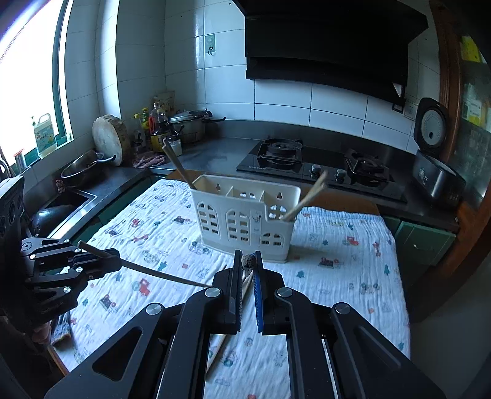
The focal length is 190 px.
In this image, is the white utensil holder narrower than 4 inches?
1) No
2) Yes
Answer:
1
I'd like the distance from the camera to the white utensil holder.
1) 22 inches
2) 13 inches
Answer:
2
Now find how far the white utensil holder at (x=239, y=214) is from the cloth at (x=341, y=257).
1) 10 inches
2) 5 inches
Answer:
1
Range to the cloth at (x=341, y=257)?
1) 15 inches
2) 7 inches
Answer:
1
